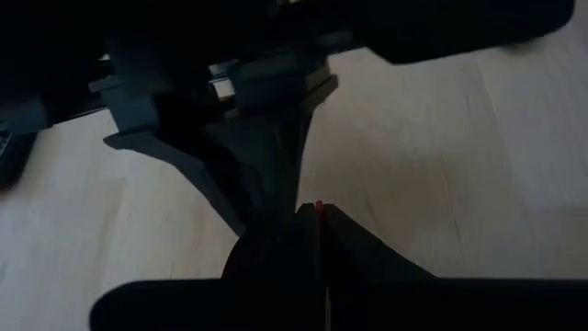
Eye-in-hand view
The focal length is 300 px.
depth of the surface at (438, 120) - 156 mm
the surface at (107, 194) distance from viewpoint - 249 mm
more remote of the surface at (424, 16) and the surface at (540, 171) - the surface at (540, 171)
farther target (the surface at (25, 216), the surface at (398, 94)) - the surface at (25, 216)
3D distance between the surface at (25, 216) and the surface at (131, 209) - 153 mm
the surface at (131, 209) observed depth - 230 mm
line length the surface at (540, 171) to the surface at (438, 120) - 50 mm
